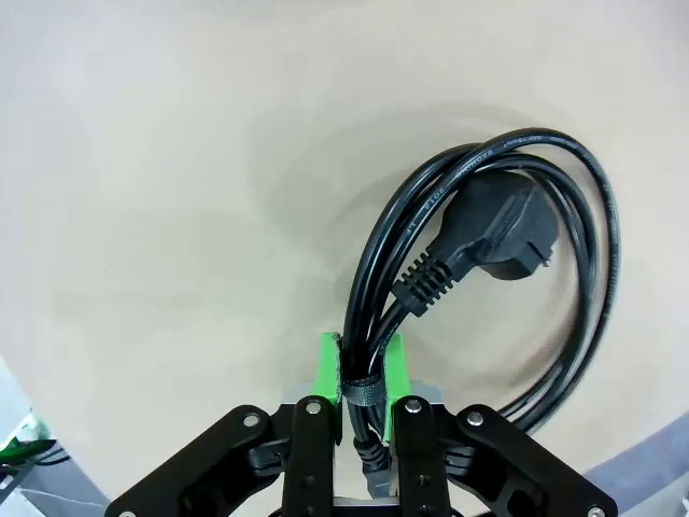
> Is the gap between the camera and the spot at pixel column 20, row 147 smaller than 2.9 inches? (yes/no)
No
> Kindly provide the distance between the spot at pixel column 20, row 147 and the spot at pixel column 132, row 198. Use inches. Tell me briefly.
~3.1 inches
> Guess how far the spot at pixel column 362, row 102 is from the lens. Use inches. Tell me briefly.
Estimated at 5.8 inches.
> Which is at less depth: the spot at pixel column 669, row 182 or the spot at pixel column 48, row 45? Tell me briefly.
The spot at pixel column 48, row 45.
